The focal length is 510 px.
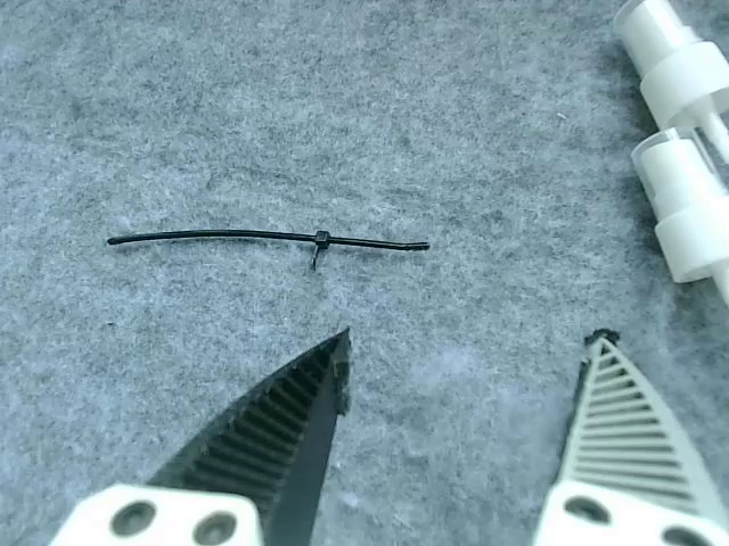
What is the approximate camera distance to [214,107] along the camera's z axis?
0.188 meters

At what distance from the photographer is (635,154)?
155 millimetres

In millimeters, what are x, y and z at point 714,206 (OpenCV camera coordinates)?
(92, -17, 135)

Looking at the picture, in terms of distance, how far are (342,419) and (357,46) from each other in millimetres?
130

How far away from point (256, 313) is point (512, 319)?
0.260 ft

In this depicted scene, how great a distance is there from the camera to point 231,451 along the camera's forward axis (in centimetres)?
8.9

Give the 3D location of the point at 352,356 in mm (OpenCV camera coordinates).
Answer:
(-4, 26, 157)

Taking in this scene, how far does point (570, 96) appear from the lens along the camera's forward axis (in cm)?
17.0

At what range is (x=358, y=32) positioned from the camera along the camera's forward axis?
0.188 meters

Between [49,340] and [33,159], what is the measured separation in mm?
71

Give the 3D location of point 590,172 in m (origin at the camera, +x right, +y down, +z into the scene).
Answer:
(0.071, -0.031, 0.162)

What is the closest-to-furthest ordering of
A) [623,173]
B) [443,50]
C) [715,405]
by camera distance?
[715,405]
[623,173]
[443,50]

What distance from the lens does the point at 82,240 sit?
18.1 centimetres

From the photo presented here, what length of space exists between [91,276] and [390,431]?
0.113 metres

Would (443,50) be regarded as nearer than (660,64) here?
No

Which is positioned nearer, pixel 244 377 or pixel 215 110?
pixel 244 377

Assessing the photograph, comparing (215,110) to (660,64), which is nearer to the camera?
(660,64)

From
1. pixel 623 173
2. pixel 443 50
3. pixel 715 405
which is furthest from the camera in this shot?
pixel 443 50

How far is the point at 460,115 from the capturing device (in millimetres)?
173

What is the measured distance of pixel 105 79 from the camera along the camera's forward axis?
19.9 centimetres

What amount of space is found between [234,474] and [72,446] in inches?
4.20

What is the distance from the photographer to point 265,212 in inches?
6.85

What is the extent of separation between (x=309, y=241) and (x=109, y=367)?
7.6 centimetres
